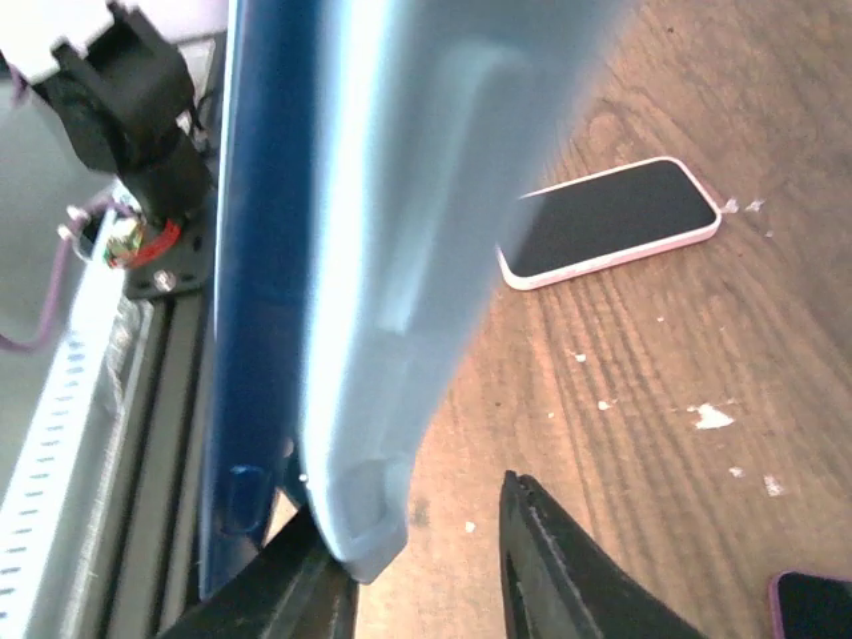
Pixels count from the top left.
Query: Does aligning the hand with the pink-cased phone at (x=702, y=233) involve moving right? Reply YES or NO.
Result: YES
